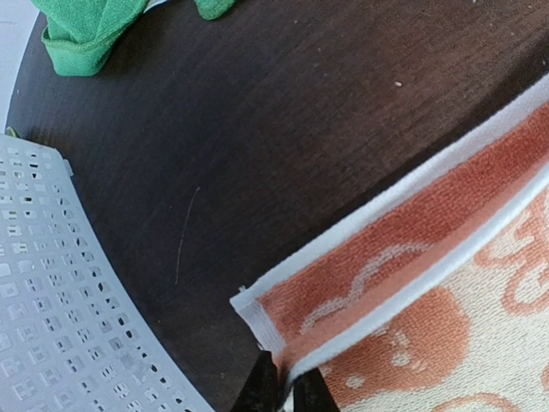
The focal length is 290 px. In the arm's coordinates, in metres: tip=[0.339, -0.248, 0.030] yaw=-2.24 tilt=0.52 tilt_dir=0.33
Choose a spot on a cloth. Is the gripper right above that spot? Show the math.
Cloth: at (416, 304)
Going straight down, the gripper lands at: (284, 364)
Offset right in the image ≈ 0.040 m
Offset up in the image ≈ 0.025 m
Image right, in the arm's axes = (cos(yaw), sin(yaw)) = (cos(-2.24), sin(-2.24)) = (-0.620, -0.784)
Image up, in the arm's axes = (-sin(yaw), cos(yaw)) = (0.784, -0.620)
Move = offset right · image right + offset up · image up = 0.040 · (-0.620, -0.784) + 0.025 · (0.784, -0.620) = (-0.005, -0.047) m
New position = tip + move = (0.339, -0.248) + (-0.005, -0.047) = (0.334, -0.295) m
Distance to move = √((-0.005)² + (-0.047)²) = 0.047 m
Lined up (within 0.02 m)? 0.047 ≥ 0.02, so no
